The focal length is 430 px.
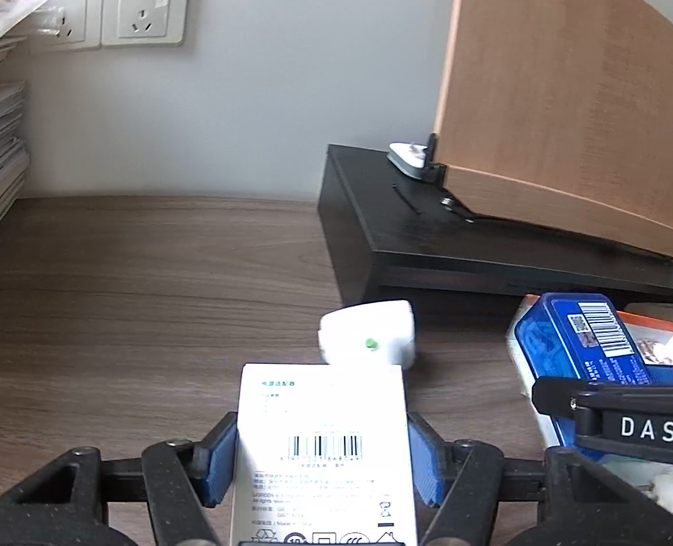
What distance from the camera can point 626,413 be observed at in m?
0.117

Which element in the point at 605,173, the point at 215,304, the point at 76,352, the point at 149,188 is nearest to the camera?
the point at 76,352

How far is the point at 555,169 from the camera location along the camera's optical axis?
1.167 feet

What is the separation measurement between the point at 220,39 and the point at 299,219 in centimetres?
20.8

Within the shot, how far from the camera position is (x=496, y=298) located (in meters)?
0.404

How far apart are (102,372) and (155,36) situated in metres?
0.319

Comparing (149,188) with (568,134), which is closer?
(568,134)

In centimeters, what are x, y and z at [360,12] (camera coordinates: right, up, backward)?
(2.6, 26.5, -37.5)

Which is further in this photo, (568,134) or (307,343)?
(568,134)

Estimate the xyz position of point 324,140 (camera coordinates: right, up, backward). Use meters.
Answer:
(-0.012, 0.145, -0.453)

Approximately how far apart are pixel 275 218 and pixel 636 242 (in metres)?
0.403

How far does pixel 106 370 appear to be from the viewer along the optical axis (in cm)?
25.0

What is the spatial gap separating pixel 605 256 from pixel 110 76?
1.741ft

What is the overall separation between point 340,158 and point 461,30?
169mm

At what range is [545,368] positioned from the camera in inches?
7.62

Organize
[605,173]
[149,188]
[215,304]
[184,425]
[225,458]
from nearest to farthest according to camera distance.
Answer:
[225,458] < [184,425] < [215,304] < [605,173] < [149,188]

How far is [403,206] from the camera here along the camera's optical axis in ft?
1.126

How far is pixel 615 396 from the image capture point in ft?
0.396

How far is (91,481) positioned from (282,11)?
16.56 inches

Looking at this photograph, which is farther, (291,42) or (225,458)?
(291,42)

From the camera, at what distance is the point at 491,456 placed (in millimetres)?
92

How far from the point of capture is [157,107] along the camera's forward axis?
1.301 ft

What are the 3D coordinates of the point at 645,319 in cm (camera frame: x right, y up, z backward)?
(31.7, -3.7, -35.4)
